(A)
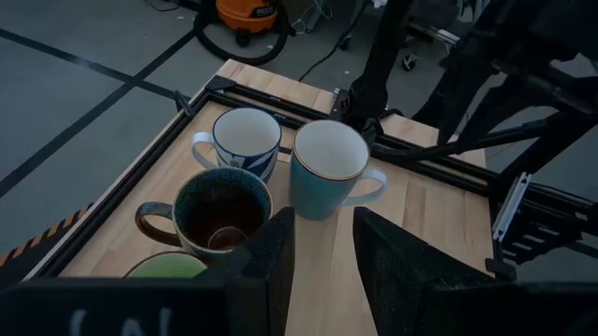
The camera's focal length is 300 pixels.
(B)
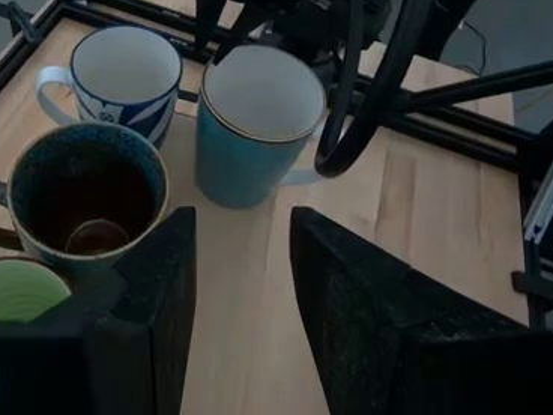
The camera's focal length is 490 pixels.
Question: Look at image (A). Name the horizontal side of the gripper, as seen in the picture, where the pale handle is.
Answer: left

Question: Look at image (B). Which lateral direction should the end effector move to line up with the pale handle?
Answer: left

